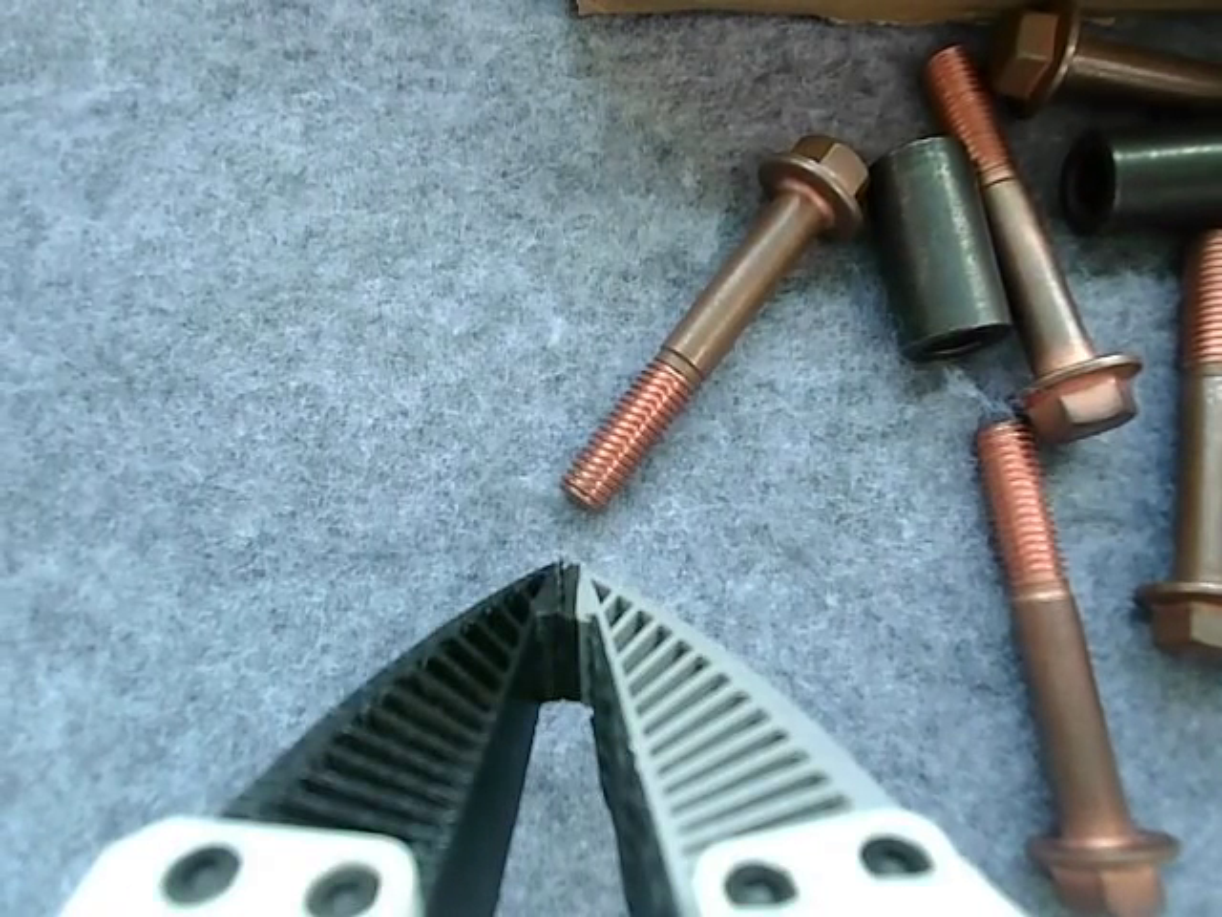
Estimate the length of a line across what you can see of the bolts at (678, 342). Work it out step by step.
Actual size: about 6.7 cm
Edge pixels: (581, 451), (851, 150)
Apparent size = sqrt((851 - 581)^2 + (451 - 150)^2) = 404 px
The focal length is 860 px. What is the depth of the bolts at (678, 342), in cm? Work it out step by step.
Depth = focal length * actual size / apparent size = 860 * 6.7 / 404 = 14.3 cm
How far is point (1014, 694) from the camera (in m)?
0.138
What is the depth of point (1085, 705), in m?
0.128
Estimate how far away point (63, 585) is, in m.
0.143
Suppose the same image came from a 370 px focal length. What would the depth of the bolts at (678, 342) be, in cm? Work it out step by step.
Depth = focal length * actual size / apparent size = 370 * 6.7 / 404 = 6.1 cm
